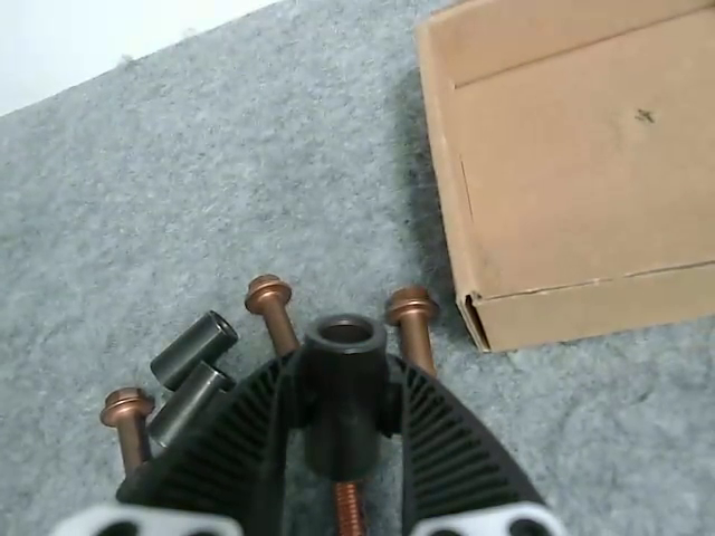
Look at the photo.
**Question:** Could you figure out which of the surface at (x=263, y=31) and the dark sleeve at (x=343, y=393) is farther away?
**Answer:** The surface at (x=263, y=31) lies farther out.

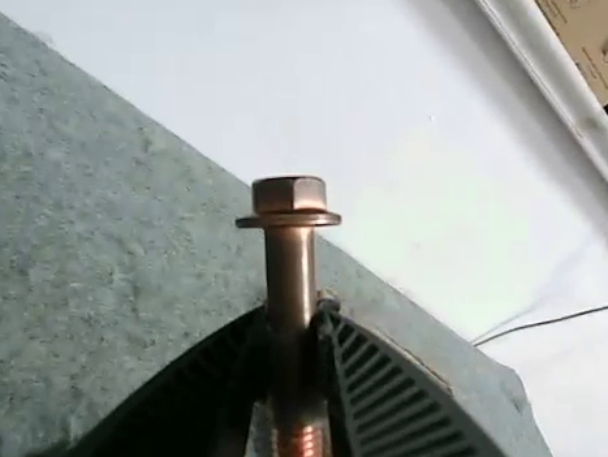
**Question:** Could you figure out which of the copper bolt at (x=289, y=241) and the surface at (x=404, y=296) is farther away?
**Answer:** The surface at (x=404, y=296) lies farther out.

